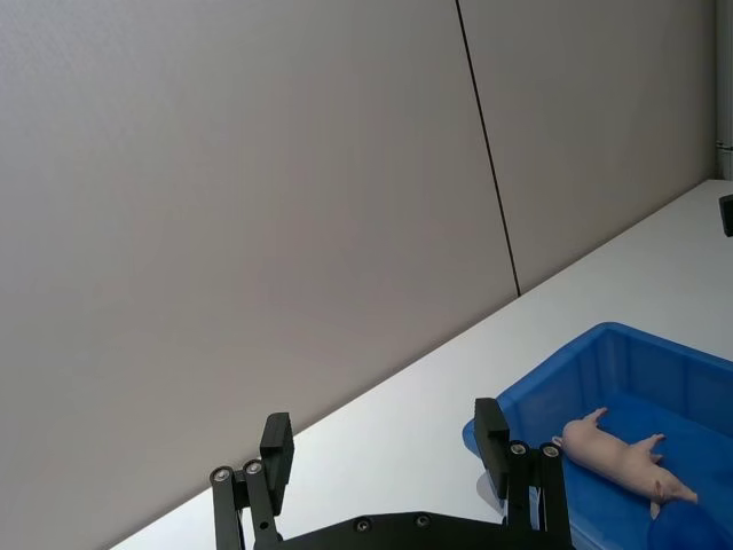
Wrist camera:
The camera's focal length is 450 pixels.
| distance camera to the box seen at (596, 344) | 0.38 m |
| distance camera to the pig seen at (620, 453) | 0.31 m |
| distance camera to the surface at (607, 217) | 0.64 m |
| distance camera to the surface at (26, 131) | 0.34 m |
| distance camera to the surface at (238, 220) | 0.42 m |
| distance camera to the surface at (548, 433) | 0.37 m |
